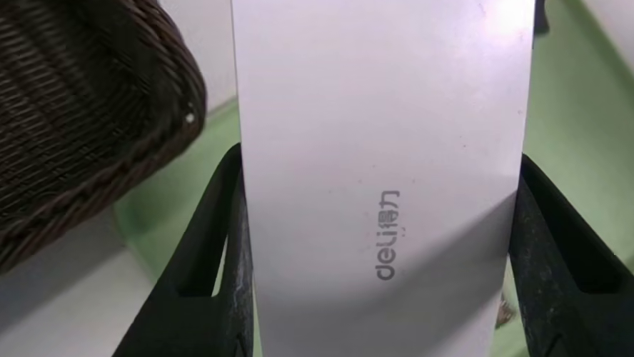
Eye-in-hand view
1. What is the distance between the spot at [302, 23] and the spot at [276, 347], measured point to point?
1. 3.2 inches
2. 2.0 inches
1.
2. Depth difference? the spot at [626, 219] vs. the spot at [313, 284].
1. 9.0 inches
2. 2.1 inches
3. 1.0 inches
4. 4.3 inches
1.
3. Work out whether the spot at [216, 270] or the spot at [330, 340] is the more distant one.
1. the spot at [216, 270]
2. the spot at [330, 340]
2.
4. the depth at the spot at [173, 300]?
1. 3.3 inches
2. 6.9 inches
1.
5. Between the spot at [276, 347] and the spot at [302, 23], which is further from where the shot was taken?
1. the spot at [276, 347]
2. the spot at [302, 23]
1.
